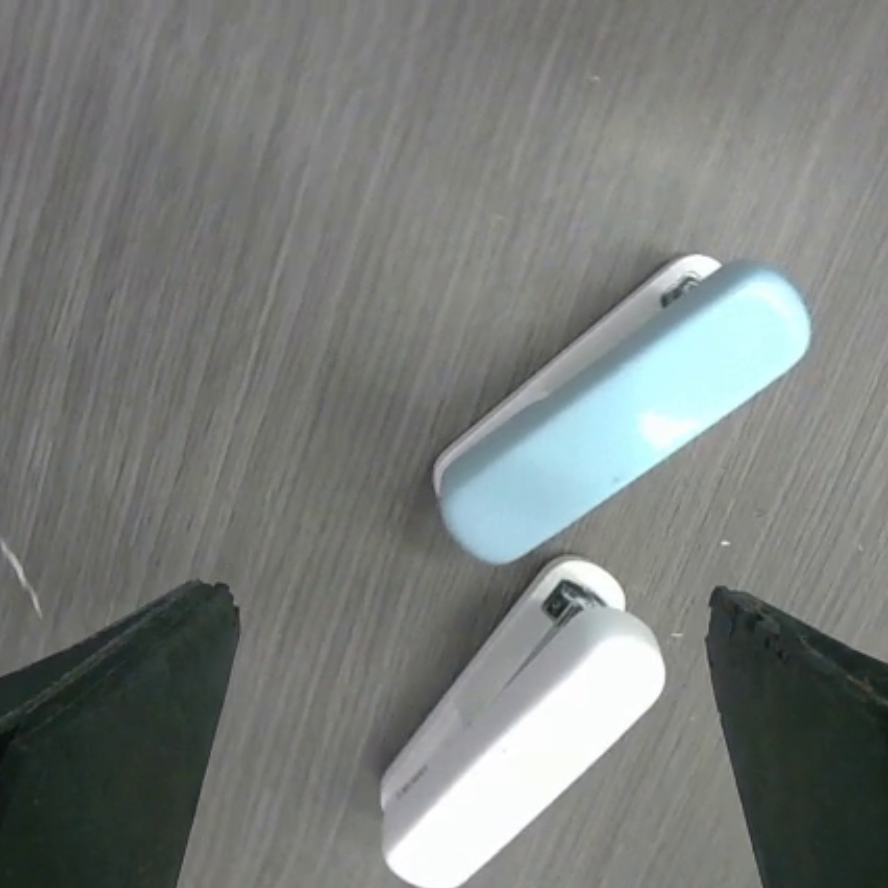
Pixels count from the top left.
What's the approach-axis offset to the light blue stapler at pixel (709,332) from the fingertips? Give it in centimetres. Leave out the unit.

7.2

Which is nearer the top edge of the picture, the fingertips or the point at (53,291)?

the point at (53,291)

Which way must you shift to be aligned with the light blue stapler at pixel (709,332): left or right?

right

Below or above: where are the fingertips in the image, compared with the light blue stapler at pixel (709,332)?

below

